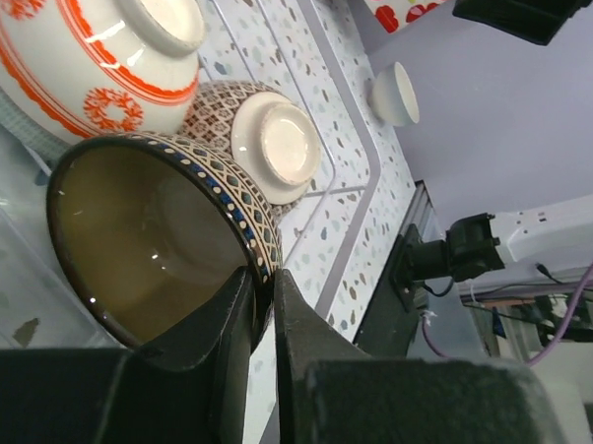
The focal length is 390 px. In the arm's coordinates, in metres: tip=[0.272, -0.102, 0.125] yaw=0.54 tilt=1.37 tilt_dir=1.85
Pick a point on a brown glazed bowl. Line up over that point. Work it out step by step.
Brown glazed bowl: pixel (150, 232)
Going straight down, the gripper lands at: (174, 291)
Error right in the image: about -0.014 m
Error up in the image: about 0.026 m
Image right, in the arm's axes = (cos(yaw), sin(yaw)) = (cos(0.54), sin(0.54)) = (0.858, 0.514)
Image up, in the arm's axes = (-sin(yaw), cos(yaw)) = (-0.514, 0.858)
Move = error right * image right + error up * image up = -0.014 * (0.858, 0.514) + 0.026 * (-0.514, 0.858) = (-0.025, 0.015) m
New position = tip + move = (0.272, -0.102) + (-0.025, 0.015) = (0.247, -0.087) m
Distance to move = sqrt((-0.025)^2 + 0.015^2) = 0.029 m
Lined up to begin with (within 0.02 m)? 0.029 >= 0.02, so no
